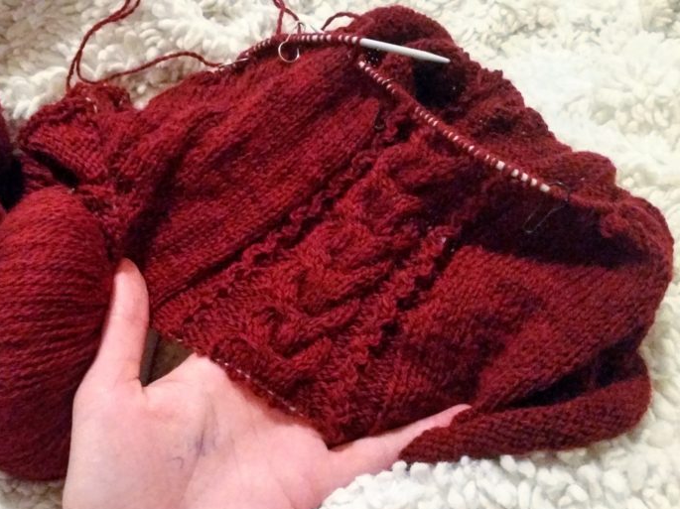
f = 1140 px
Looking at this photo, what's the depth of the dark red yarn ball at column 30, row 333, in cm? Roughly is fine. 54 centimeters
